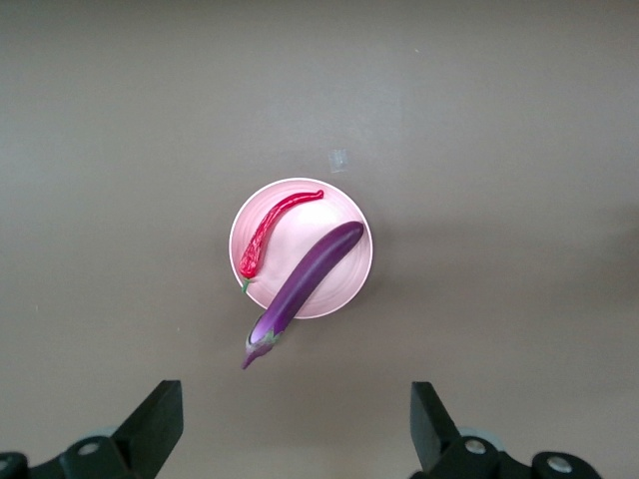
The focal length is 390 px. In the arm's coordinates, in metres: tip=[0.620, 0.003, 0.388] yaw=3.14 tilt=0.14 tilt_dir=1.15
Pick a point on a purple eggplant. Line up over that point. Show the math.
Purple eggplant: pixel (340, 239)
Going straight down, the gripper lands at: (329, 232)
Gap right in the image ~ 0.015 m
Gap up in the image ~ -0.008 m
Image right, in the arm's axes = (cos(yaw), sin(yaw)) = (cos(3.14), sin(3.14)) = (-1.000, 0.002)
Image up, in the arm's axes = (-sin(yaw), cos(yaw)) = (-0.002, -1.000)
Move = gap right * image right + gap up * image up = 0.015 * (-1.000, 0.002) + (-0.008) * (-0.002, -1.000) = (-0.015, 0.008) m
Target = tip + move = (0.620, 0.003) + (-0.015, 0.008) = (0.605, 0.011) m
Length of the move = sqrt((-0.015)**2 + 0.008**2) = 0.017 m
Lined up before the move (within 0.02 m)? 0.017 < 0.02, so yes
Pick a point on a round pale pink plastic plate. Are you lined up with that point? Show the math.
Round pale pink plastic plate: pixel (307, 222)
Going straight down, the gripper lands at: (329, 232)
Gap right in the image ~ -0.032 m
Gap up in the image ~ 0.011 m
Image right, in the arm's axes = (cos(yaw), sin(yaw)) = (cos(3.14), sin(3.14)) = (-1.000, 0.002)
Image up, in the arm's axes = (-sin(yaw), cos(yaw)) = (-0.002, -1.000)
Move = gap right * image right + gap up * image up = -0.032 * (-1.000, 0.002) + 0.011 * (-0.002, -1.000) = (0.032, -0.011) m
Target = tip + move = (0.620, 0.003) + (0.032, -0.011) = (0.652, -0.008) m
Length of the move = sqrt(0.032**2 + (-0.011)**2) = 0.034 m
Lined up (within 0.02 m)? 0.034 >= 0.02, so no
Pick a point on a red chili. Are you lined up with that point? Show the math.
Red chili: pixel (254, 253)
Going straight down, the gripper lands at: (329, 232)
Gap right in the image ~ -0.103 m
Gap up in the image ~ -0.028 m
Image right, in the arm's axes = (cos(yaw), sin(yaw)) = (cos(3.14), sin(3.14)) = (-1.000, 0.002)
Image up, in the arm's axes = (-sin(yaw), cos(yaw)) = (-0.002, -1.000)
Move = gap right * image right + gap up * image up = -0.103 * (-1.000, 0.002) + (-0.028) * (-0.002, -1.000) = (0.103, 0.028) m
Target = tip + move = (0.620, 0.003) + (0.103, 0.028) = (0.723, 0.031) m
Length of the move = sqrt(0.103**2 + 0.028**2) = 0.107 m
Lined up (within 0.02 m)? 0.107 >= 0.02, so no
